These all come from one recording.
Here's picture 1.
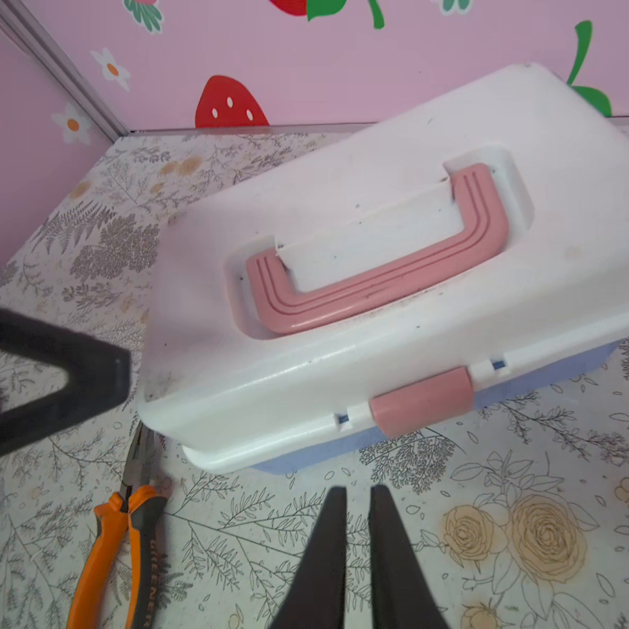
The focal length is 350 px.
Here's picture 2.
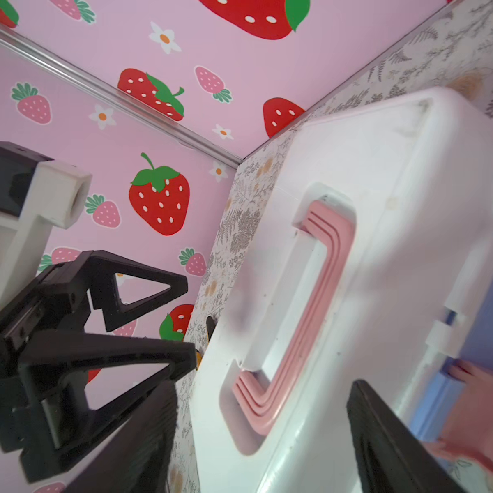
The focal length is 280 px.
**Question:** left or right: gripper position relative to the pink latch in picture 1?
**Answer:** Left

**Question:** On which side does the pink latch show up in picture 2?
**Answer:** Right

